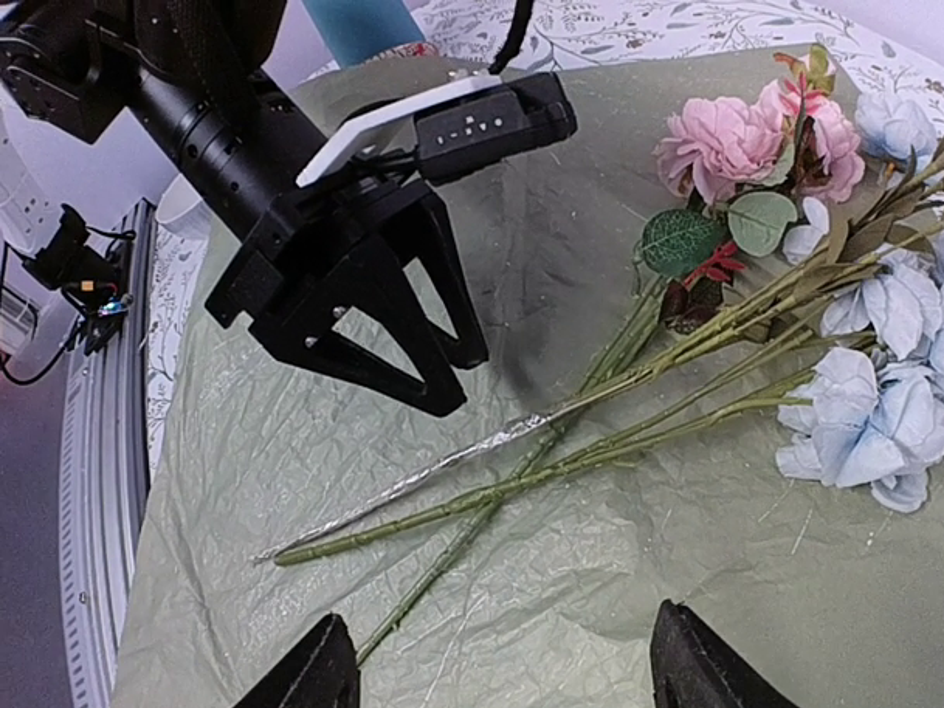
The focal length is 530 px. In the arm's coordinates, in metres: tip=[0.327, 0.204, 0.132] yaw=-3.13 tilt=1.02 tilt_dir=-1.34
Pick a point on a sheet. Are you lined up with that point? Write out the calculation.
Sheet: pixel (859, 604)
Spot straight below the gripper: (598, 643)
Error right in the image ≈ 0.100 m
Error up in the image ≈ -0.002 m
Image right, in the arm's axes = (cos(yaw), sin(yaw)) = (cos(-3.13), sin(-3.13)) = (-1.000, -0.012)
Image up, in the arm's axes = (-sin(yaw), cos(yaw)) = (0.012, -1.000)
Move = error right × image right + error up × image up = 0.100 × (-1.000, -0.012) + (-0.002) × (0.012, -1.000) = (-0.100, 0.001) m
Target = tip + move = (0.327, 0.204) + (-0.100, 0.001) = (0.227, 0.205) m
Length of the move = √((-0.100)² + 0.001²) = 0.100 m
Lined up (within 0.02 m)? 0.100 ≥ 0.02, so no
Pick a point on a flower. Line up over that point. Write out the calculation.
Flower: pixel (896, 127)
Spot straight below the gripper: (598, 643)
Error right in the image ≈ 0.204 m
Error up in the image ≈ 0.215 m
Image right, in the arm's axes = (cos(yaw), sin(yaw)) = (cos(-3.13), sin(-3.13)) = (-1.000, -0.012)
Image up, in the arm's axes = (-sin(yaw), cos(yaw)) = (0.012, -1.000)
Move = error right × image right + error up × image up = 0.204 × (-1.000, -0.012) + 0.215 × (0.012, -1.000) = (-0.201, -0.217) m
Target = tip + move = (0.327, 0.204) + (-0.201, -0.217) = (0.126, -0.013) m
Length of the move = √((-0.201)² + (-0.217)²) = 0.296 m
Lined up already (within 0.02 m)? 0.296 ≥ 0.02, so no
